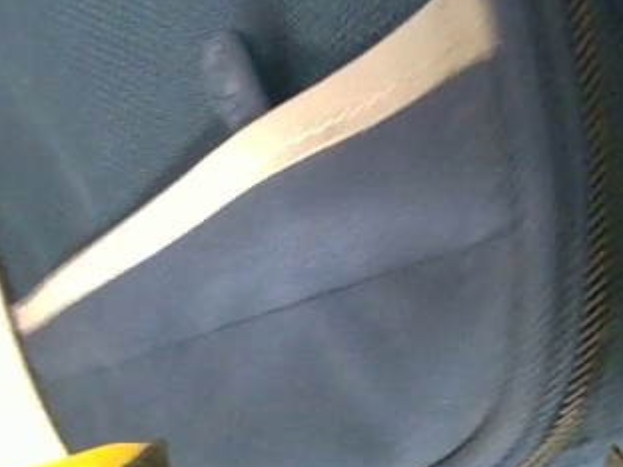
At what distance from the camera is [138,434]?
213 mm

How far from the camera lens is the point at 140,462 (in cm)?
8.8

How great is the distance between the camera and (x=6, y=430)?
2.487 ft

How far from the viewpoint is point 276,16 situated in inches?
5.13
